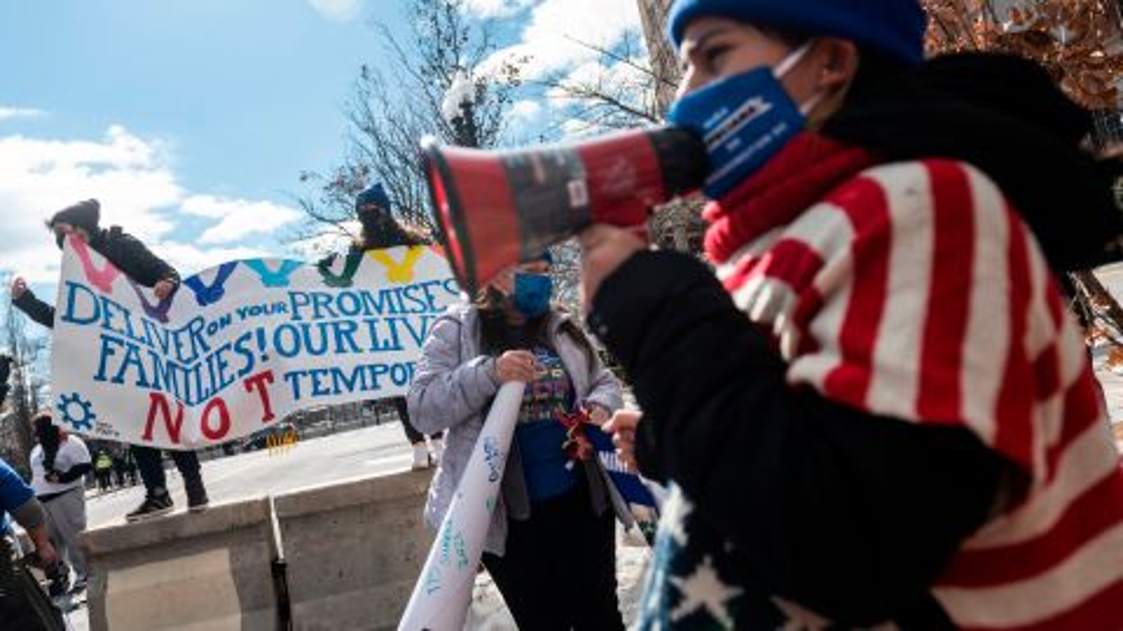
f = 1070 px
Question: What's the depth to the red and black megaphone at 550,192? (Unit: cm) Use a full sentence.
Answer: The red and black megaphone at 550,192 lies at roughly 102.9 cm from the camera.

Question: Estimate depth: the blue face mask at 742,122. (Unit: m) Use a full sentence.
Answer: From the lens, the blue face mask at 742,122 is about 1.052 m away.

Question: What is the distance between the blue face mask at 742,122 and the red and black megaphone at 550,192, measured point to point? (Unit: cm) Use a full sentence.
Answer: The real-world distance between the blue face mask at 742,122 and the red and black megaphone at 550,192 is approximately 20.4 cm.

